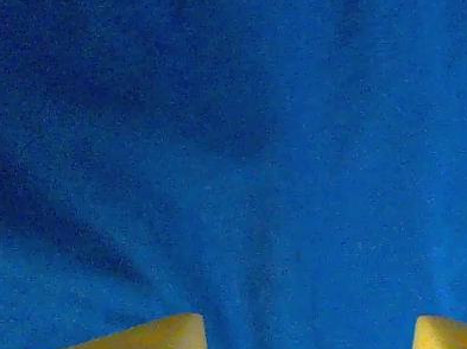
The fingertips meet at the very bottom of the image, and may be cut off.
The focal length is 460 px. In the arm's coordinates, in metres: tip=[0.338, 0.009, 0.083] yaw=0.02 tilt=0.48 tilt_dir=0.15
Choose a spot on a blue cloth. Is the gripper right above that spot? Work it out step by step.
Blue cloth: at (315, 116)
Where the gripper would land: (214, 201)
Error right in the picture ≈ 0.034 m
Error up in the picture ≈ 0.024 m
Picture right, in the arm's axes = (cos(yaw), sin(yaw)) = (cos(0.02), sin(0.02)) = (1.000, 0.020)
Picture up, in the arm's axes = (-sin(yaw), cos(yaw)) = (-0.020, 1.000)
Move = error right × picture right + error up × picture up = 0.034 × (1.000, 0.020) + 0.024 × (-0.020, 1.000) = (0.034, 0.025) m
Target = tip + move = (0.338, 0.009) + (0.034, 0.025) = (0.372, 0.034) m
Distance to move = √(0.034² + 0.025²) = 0.042 m
Lined up (within 0.02 m)? 0.042 ≥ 0.02, so no
